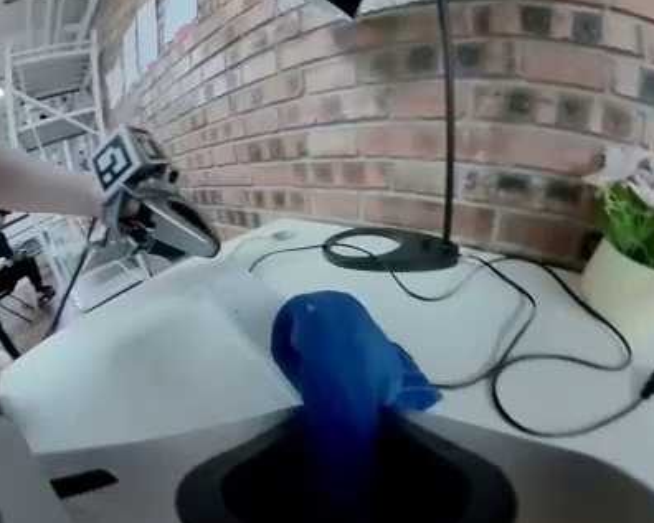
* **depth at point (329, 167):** 474 millimeters.
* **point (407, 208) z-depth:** 414 millimeters.
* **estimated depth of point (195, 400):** 173 millimeters.
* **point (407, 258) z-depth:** 318 millimeters.
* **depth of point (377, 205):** 446 millimeters.
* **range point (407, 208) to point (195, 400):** 398 millimeters.
